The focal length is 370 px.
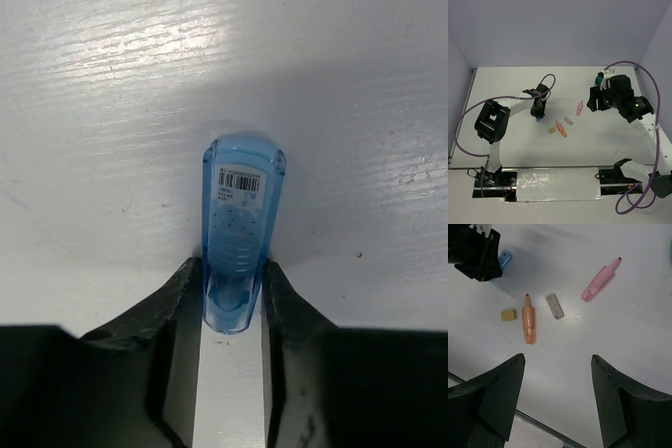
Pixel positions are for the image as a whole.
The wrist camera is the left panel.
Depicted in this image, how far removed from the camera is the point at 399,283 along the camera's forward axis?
0.483ft

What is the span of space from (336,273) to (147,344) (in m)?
0.101

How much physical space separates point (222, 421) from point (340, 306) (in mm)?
105

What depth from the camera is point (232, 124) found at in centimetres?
12.0

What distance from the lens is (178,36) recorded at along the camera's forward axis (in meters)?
0.109

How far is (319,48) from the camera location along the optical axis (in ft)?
0.349

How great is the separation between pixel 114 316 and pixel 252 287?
0.068 m

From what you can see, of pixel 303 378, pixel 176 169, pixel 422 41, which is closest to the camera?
pixel 303 378

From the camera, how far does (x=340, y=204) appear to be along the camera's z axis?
131 millimetres

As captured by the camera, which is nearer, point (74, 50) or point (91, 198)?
point (74, 50)

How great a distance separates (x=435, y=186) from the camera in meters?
0.125

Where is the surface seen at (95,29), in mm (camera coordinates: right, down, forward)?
(-38, -57, 110)

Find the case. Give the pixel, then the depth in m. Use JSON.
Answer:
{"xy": [239, 215], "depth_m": 0.126}

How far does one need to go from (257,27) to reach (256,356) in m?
0.141

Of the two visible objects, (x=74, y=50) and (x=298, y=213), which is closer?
(x=74, y=50)

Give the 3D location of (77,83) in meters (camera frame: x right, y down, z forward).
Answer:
(-0.046, -0.044, 0.118)

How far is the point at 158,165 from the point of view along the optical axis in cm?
13.0

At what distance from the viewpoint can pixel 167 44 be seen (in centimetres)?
11.0

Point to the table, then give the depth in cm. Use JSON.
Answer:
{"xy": [62, 113], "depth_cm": 12.3}
